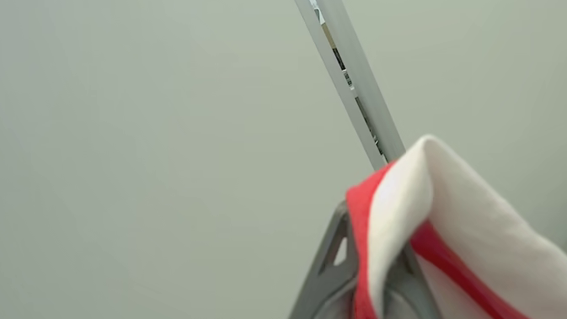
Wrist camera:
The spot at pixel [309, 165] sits 62.0 centimetres from the camera.
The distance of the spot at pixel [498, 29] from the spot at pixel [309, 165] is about 61.7 centimetres.
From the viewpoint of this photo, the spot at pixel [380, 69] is 71.5 centimetres away.
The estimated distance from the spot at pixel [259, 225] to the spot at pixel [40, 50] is 31.3 centimetres.
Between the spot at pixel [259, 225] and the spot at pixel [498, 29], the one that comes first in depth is the spot at pixel [259, 225].
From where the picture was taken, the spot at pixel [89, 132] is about 48.3 centimetres away.
